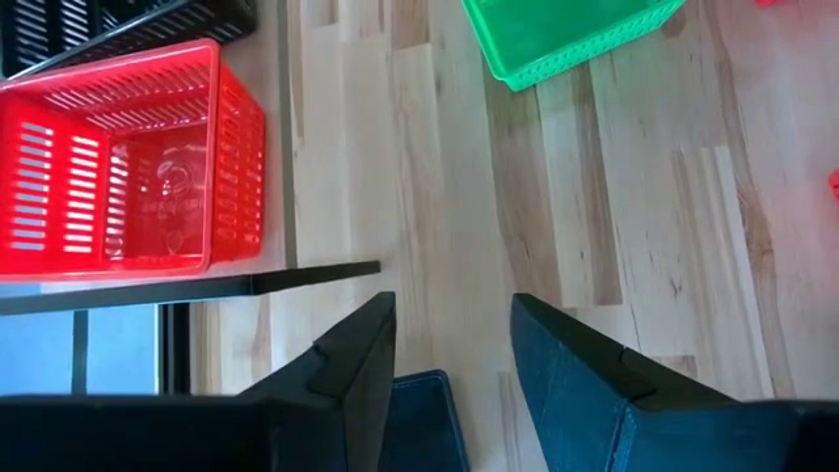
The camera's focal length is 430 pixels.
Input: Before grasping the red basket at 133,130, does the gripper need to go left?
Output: Yes
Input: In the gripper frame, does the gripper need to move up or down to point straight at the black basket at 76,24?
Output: Up
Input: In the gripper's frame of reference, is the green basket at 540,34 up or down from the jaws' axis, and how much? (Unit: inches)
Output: Up by 3.8 in
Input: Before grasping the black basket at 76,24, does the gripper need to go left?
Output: Yes
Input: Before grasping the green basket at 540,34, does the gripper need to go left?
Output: No
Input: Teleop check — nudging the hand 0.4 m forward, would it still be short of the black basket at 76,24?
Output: No
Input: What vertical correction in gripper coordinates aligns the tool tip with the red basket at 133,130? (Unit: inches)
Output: Up by 1.1 in
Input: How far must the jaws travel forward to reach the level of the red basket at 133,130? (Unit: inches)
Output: 7.5 in
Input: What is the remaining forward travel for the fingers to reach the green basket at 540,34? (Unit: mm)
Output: 307 mm
